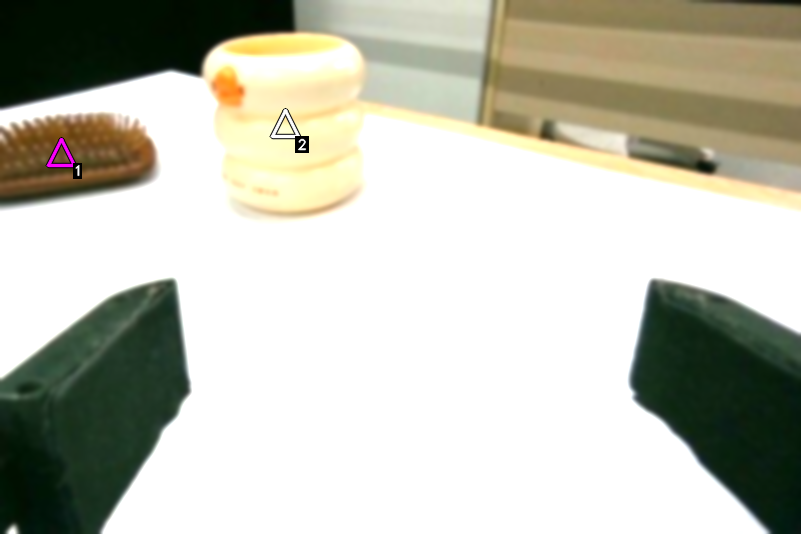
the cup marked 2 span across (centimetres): 9.7
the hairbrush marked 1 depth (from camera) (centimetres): 35.6
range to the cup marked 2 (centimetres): 29.1
